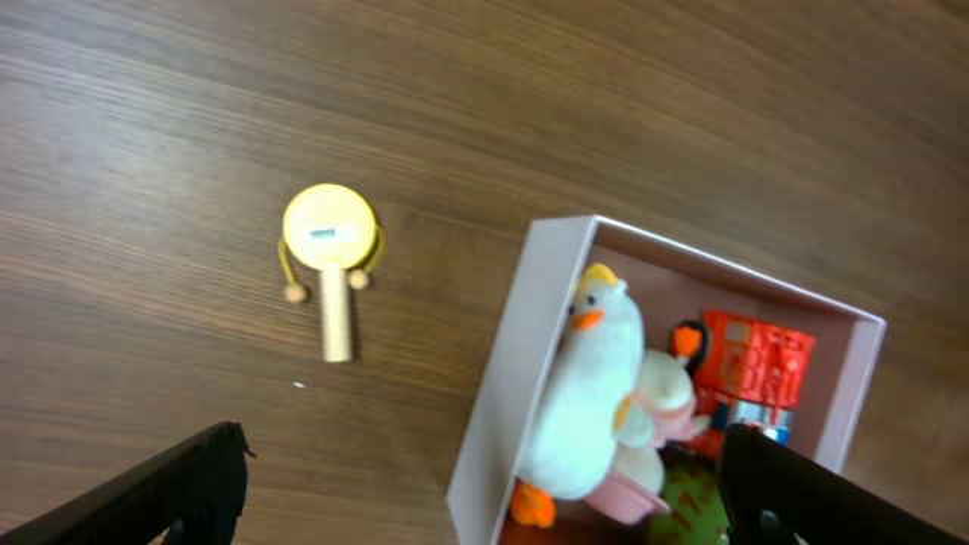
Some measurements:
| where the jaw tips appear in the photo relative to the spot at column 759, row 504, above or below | above |
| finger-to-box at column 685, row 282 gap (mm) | 293 |
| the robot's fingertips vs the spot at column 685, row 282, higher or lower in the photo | lower |
